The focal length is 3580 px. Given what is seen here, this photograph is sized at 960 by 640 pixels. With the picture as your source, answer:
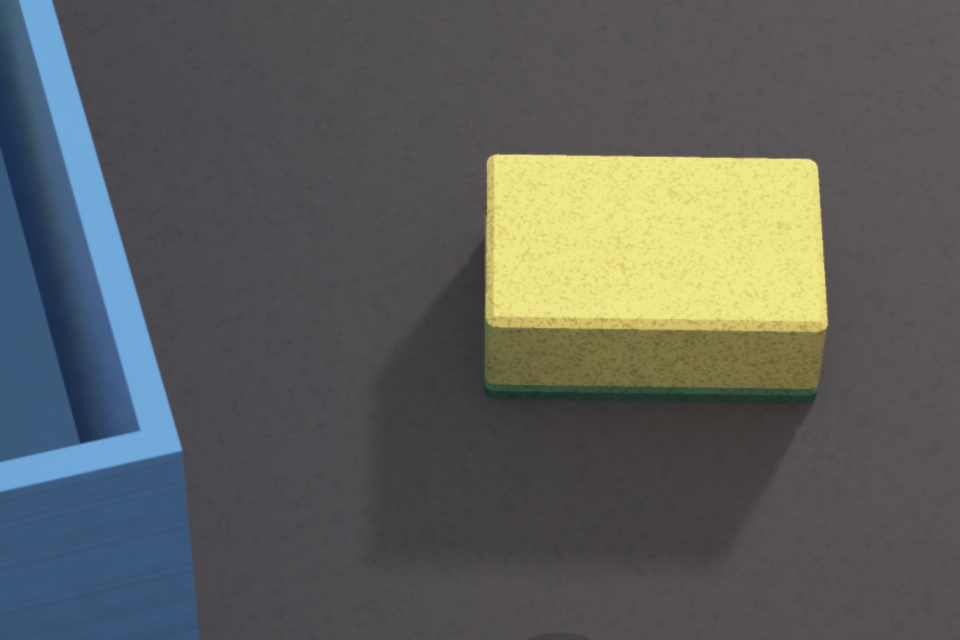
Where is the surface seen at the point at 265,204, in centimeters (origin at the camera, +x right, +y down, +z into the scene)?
(-6.0, -3.2, 99.9)

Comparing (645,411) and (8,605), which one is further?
(645,411)

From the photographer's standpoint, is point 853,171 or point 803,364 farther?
point 853,171

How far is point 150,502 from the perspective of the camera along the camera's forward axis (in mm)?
754

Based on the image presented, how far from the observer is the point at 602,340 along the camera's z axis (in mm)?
937

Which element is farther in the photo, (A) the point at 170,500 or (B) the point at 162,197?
(B) the point at 162,197

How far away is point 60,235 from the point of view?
850mm

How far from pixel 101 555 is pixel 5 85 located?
0.201 metres

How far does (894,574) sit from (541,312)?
114mm

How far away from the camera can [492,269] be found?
94.2 centimetres

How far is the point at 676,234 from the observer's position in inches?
37.38

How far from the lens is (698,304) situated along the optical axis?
936 mm

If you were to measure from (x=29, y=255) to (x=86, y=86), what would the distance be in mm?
65

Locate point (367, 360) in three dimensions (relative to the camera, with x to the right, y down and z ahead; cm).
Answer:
(-3.0, 1.1, 96.7)

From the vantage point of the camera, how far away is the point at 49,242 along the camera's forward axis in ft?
2.930

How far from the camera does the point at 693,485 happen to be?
94.5cm

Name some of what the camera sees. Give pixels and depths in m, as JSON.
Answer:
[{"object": "sponge", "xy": [653, 279], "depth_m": 0.940}]

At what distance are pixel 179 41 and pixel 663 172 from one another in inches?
6.27
